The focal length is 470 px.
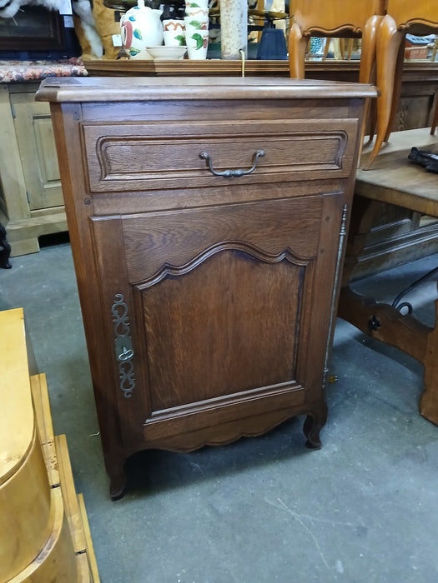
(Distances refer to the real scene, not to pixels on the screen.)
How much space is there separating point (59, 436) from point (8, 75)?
5.50ft

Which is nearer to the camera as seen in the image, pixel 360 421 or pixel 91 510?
pixel 91 510

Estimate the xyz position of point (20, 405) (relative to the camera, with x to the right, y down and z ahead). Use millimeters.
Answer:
(-264, 151, 626)

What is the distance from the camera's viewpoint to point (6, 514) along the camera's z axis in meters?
0.55

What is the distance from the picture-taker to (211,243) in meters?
0.89

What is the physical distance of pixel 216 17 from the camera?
169cm

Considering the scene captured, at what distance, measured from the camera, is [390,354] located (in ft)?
5.41

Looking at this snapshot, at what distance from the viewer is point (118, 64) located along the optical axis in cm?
146

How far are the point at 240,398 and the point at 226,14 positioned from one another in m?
1.12

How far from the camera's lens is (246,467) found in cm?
119

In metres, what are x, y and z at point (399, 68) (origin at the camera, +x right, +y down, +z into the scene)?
(0.63, -0.78, 1.64)

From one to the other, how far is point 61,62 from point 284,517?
2409mm

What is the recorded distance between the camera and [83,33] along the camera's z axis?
245 centimetres

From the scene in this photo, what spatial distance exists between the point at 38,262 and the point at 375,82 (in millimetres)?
1700

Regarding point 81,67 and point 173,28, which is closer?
point 173,28

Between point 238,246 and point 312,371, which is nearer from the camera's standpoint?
point 238,246

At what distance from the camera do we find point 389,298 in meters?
1.98

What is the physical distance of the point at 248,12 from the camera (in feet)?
5.45

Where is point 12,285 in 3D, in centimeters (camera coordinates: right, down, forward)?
(-90, -3, 206)

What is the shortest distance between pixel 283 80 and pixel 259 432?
806 millimetres

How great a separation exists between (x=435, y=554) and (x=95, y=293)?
883mm

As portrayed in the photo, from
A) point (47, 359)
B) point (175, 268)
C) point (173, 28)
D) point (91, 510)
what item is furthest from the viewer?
point (47, 359)

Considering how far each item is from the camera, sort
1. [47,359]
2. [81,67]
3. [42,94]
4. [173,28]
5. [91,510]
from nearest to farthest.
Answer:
[42,94]
[91,510]
[173,28]
[47,359]
[81,67]
